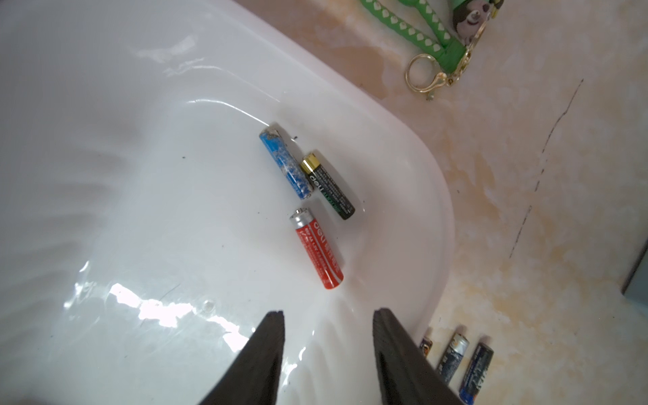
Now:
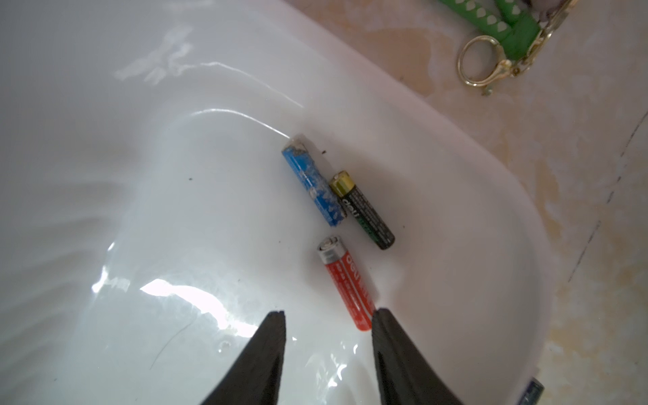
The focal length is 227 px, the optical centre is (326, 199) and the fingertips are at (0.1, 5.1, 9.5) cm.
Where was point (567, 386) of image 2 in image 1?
[517, 354]
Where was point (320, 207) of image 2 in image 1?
[290, 181]
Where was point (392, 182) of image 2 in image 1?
[353, 165]
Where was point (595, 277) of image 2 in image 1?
[531, 254]
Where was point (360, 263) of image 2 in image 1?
[327, 230]
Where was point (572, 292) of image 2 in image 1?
[514, 267]
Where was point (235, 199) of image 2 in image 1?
[220, 174]
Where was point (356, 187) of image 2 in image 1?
[320, 166]
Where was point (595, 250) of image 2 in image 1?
[529, 231]
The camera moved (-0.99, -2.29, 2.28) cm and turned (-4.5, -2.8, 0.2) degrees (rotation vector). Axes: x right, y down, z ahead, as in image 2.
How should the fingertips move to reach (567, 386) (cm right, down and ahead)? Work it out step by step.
Same point in image 1: (517, 354)
Lens distortion: small
Without the rotation = (517, 354) rotated by (4.5, 2.8, -0.2) degrees = (527, 334)
Parallax in y = 334 - 386 = -52 px
Pixels from centre = 334 - 199 = 135 px
Depth = (focal length × move down - pixels from centre × move ahead) / parallax = (227 × (-2.29) - 135 × 2.28) / (-52) = (-519.83 - 307.8) / (-52) = -827.63 / (-52) = 15.9 cm
Right of the camera ≈ 16.9 cm
Down from the camera ≈ 12.3 cm
Offset = (right, down, depth) - fingertips = (16.9, 12.3, 15.9) - (0.1, 5.1, 9.5) = (16.8, 7.2, 6.4) cm
If I closed now, would that point be between the fingertips? no
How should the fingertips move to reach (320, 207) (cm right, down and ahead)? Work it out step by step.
Same point in image 1: (290, 181)
Lens distortion: small
Without the rotation = (290, 181) rotated by (4.5, 2.8, -0.2) degrees = (301, 163)
Parallax in y = 163 - 207 = -44 px
Pixels from centre = 163 - 199 = -36 px
Depth = (focal length × move down - pixels from centre × move ahead) / parallax = (227 × (-2.29) - (-36) × 2.28) / (-44) = (-519.83 - (-82.08)) / (-44) = -437.75 / (-44) = 9.9 cm
Right of the camera = (x - centre x) × depth / focal length = (320 - 326) × 9.9 / 227 = -0.3 cm
Down from the camera = (y - centre y) × depth / focal length = (207 - 199) × 9.9 / 227 = 0.3 cm
Offset = (right, down, depth) - fingertips = (-0.3, 0.3, 9.9) - (0.1, 5.1, 9.5) = (-0.4, -4.8, 0.4) cm
If I closed now, would that point be between the fingertips? no
